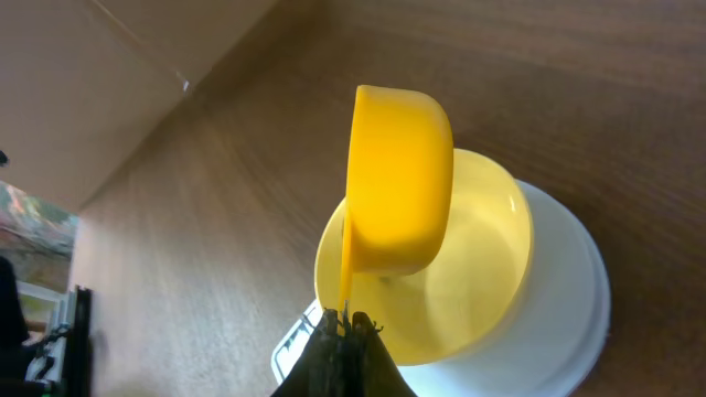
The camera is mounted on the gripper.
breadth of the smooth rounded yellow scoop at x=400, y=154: 0.03 m
